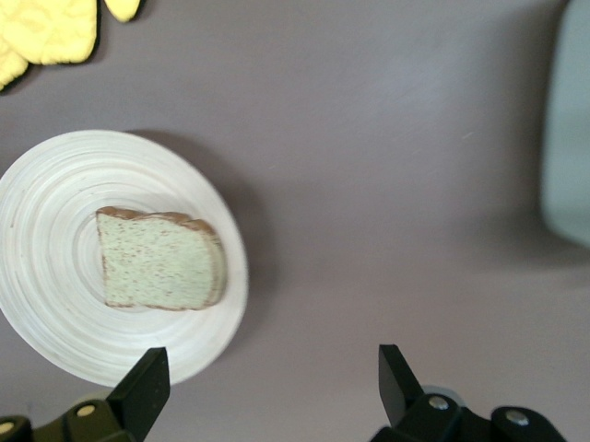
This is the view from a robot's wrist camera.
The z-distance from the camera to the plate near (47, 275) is 16.5 inches.
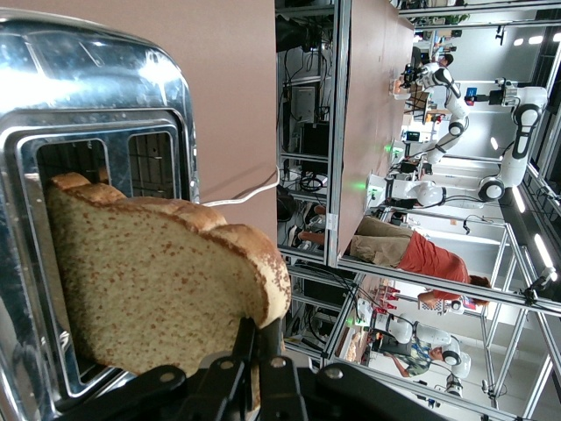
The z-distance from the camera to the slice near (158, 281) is 6.6 inches.
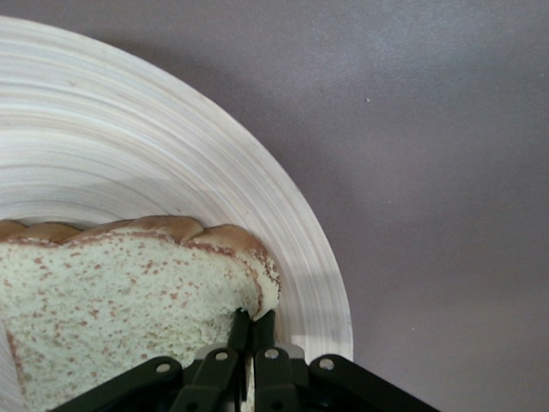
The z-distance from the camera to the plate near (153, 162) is 5.8 inches.
